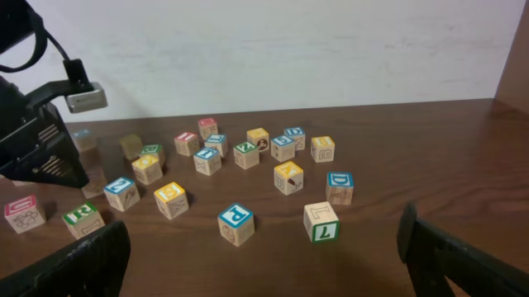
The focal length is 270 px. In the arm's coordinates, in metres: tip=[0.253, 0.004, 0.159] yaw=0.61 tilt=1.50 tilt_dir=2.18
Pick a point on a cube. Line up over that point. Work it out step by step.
Cube: pixel (25, 214)
Spot straight below the gripper: below the image
Gap right in the image ≈ -0.303 m
Gap up in the image ≈ 0.180 m
Image right, in the arm's axes = (cos(yaw), sin(yaw)) = (cos(0.61), sin(0.61)) = (0.820, 0.573)
Image up, in the arm's axes = (-sin(yaw), cos(yaw)) = (-0.573, 0.820)
Move = gap right · image right + gap up · image up = -0.303 · (0.820, 0.573) + 0.180 · (-0.573, 0.820) = (-0.352, -0.026) m
New position = tip + move = (0.253, 0.004) + (-0.352, -0.026) = (-0.099, -0.022) m
Length of the move = √((-0.352)² + (-0.026)²) = 0.353 m
Already lined up (within 0.02 m)? 0.353 ≥ 0.02, so no
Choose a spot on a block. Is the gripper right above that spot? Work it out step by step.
Block: pixel (235, 218)
Spot straight below the gripper: below the image
Gap right in the image ≈ -0.039 m
Gap up in the image ≈ 0.155 m
Image right, in the arm's axes = (cos(yaw), sin(yaw)) = (cos(0.61), sin(0.61)) = (0.820, 0.573)
Image up, in the arm's axes = (-sin(yaw), cos(yaw)) = (-0.573, 0.820)
Move = gap right · image right + gap up · image up = -0.039 · (0.820, 0.573) + 0.155 · (-0.573, 0.820) = (-0.121, 0.105) m
New position = tip + move = (0.253, 0.004) + (-0.121, 0.105) = (0.132, 0.109) m
Length of the move = √((-0.121)² + 0.105²) = 0.160 m
Lined up (within 0.02 m)? 0.160 ≥ 0.02, so no
